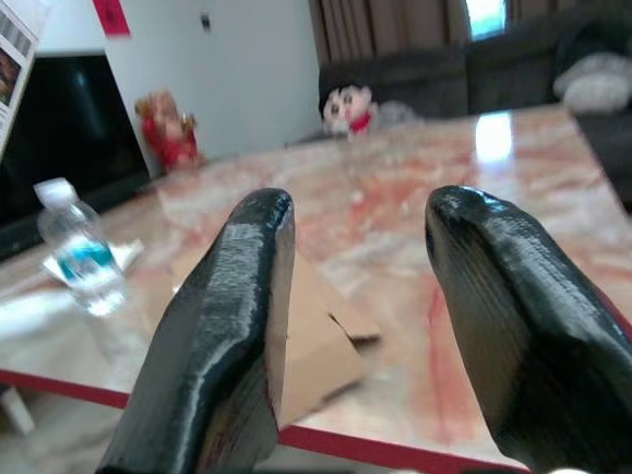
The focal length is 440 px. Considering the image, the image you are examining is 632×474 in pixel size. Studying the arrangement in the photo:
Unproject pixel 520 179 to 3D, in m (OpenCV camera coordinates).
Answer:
(0.224, -0.063, 0.485)

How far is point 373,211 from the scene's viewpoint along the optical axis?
0.494 m

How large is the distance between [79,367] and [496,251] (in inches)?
13.48

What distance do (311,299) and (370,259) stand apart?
0.078 m

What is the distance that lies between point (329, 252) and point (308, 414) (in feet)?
0.663

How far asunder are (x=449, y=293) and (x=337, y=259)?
1.014ft

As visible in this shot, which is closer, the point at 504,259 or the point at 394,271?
the point at 504,259

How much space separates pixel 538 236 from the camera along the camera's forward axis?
0.067m

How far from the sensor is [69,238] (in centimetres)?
41.1

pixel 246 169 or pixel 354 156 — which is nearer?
pixel 354 156

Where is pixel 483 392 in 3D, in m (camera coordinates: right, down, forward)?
(0.029, 0.027, 0.077)

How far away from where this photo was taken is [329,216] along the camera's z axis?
0.513 meters

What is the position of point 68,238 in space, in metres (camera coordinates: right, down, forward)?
(-0.235, 0.002, 0.411)

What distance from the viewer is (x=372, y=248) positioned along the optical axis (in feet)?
1.325

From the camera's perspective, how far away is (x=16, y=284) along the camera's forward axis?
55.0 cm

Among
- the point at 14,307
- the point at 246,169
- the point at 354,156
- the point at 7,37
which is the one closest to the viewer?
the point at 7,37

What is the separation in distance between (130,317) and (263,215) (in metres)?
0.347

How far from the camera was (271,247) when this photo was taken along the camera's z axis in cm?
6.8

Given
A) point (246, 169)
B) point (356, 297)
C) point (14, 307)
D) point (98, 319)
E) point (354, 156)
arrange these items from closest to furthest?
point (356, 297) → point (98, 319) → point (14, 307) → point (354, 156) → point (246, 169)

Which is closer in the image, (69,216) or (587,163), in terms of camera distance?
(69,216)

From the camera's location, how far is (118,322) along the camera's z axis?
37.6 cm

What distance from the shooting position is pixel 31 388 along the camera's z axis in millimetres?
340

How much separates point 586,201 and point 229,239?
416mm
